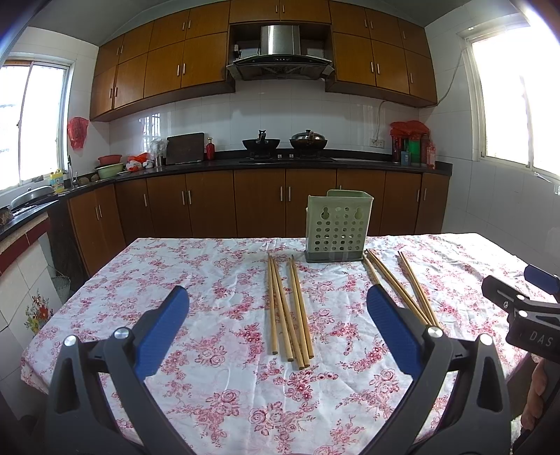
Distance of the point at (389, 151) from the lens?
approx. 1.97 m
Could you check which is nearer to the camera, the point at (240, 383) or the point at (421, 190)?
the point at (240, 383)
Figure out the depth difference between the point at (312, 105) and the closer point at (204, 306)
approx. 1.53 m
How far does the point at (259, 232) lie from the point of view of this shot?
approx. 1.67 m
